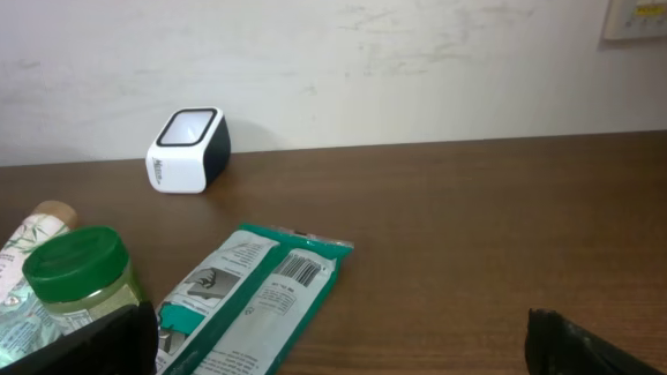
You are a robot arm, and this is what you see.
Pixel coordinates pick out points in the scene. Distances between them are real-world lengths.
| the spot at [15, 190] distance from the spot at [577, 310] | 781 millimeters. |
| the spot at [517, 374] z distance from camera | 256 millimeters. |
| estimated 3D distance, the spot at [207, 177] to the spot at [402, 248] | 294 millimeters. |
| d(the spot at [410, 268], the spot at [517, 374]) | 127 millimeters. |
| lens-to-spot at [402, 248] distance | 387 millimeters. |
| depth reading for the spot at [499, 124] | 585 millimeters. |
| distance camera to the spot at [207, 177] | 524 millimeters. |
